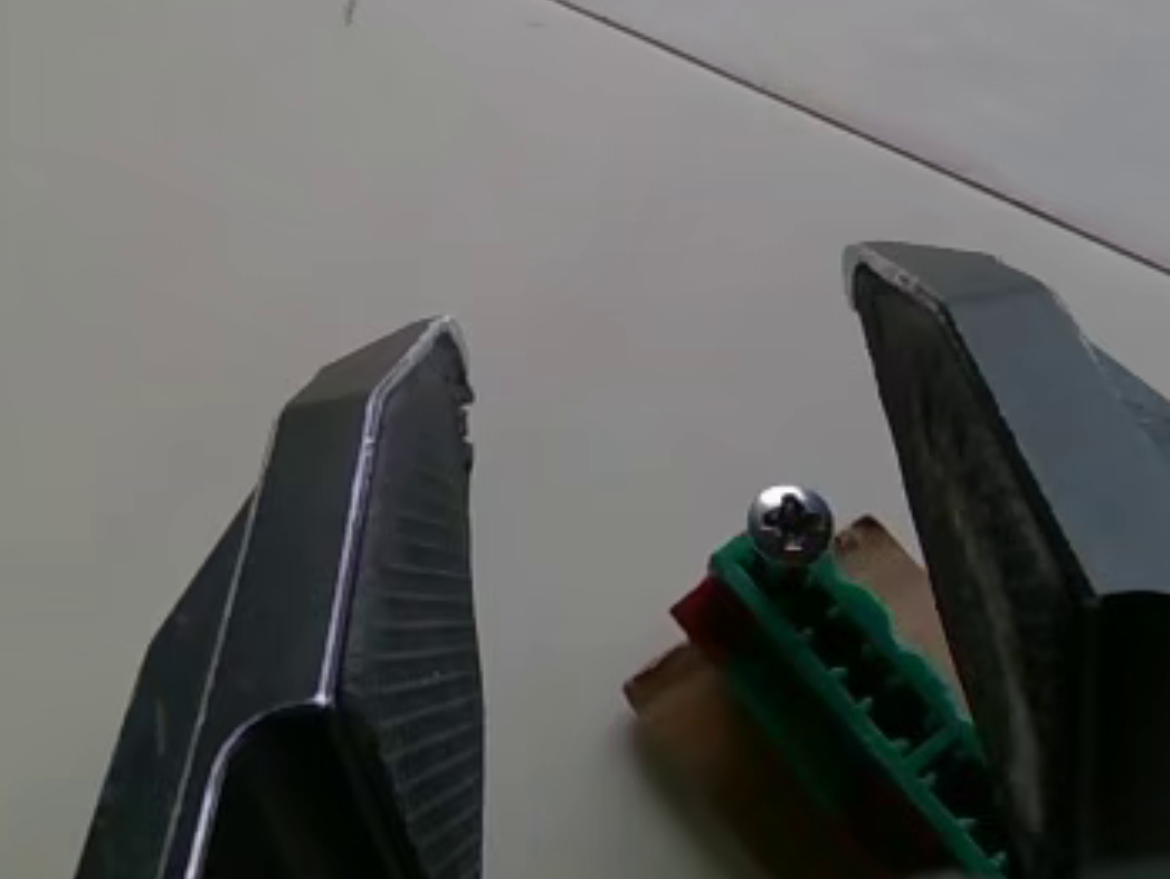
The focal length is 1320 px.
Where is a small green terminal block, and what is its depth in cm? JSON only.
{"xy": [819, 672], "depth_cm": 9.7}
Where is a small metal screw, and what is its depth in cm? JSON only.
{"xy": [789, 521], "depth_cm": 9.9}
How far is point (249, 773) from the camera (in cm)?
6.1
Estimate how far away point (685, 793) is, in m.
0.109
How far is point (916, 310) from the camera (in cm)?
8.1
